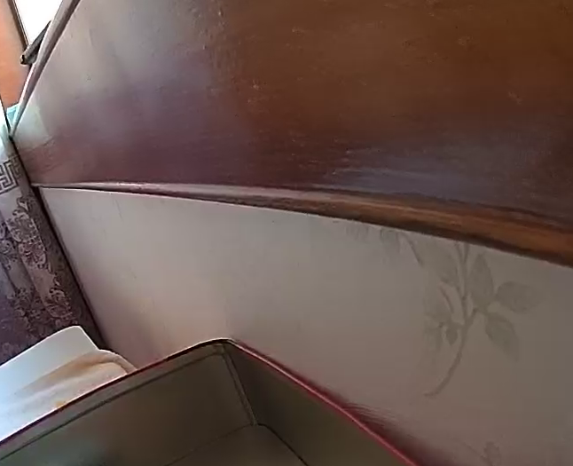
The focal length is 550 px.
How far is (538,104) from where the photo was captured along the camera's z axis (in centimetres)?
7.1

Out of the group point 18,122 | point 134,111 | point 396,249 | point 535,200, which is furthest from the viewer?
point 18,122

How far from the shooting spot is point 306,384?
0.699 feet

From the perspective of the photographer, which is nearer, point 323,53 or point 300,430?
point 323,53

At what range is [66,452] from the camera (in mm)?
249

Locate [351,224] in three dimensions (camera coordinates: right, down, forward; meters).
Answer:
(0.017, -0.003, 0.146)

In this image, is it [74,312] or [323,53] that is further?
[74,312]

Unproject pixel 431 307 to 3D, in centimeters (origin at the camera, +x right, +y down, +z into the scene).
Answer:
(3.5, 1.7, 12.8)

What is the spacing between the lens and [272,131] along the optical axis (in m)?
0.139

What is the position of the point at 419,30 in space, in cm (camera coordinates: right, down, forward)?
(2.1, -3.5, 8.4)

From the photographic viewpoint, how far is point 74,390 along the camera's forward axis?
1.347 ft

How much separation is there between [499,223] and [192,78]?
112 mm

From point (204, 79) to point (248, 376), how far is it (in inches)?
6.17

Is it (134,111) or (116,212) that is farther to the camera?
(116,212)

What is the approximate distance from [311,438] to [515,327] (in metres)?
0.138

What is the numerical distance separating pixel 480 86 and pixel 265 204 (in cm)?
9.1

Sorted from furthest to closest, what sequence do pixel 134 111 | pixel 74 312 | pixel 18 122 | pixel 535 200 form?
pixel 74 312 → pixel 18 122 → pixel 134 111 → pixel 535 200

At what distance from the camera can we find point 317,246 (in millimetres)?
166

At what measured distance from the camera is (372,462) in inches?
6.75

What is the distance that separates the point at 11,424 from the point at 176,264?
0.225 meters

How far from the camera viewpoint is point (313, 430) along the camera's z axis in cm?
21.4

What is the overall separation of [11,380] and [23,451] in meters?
0.308

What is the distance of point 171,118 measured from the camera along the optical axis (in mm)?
195
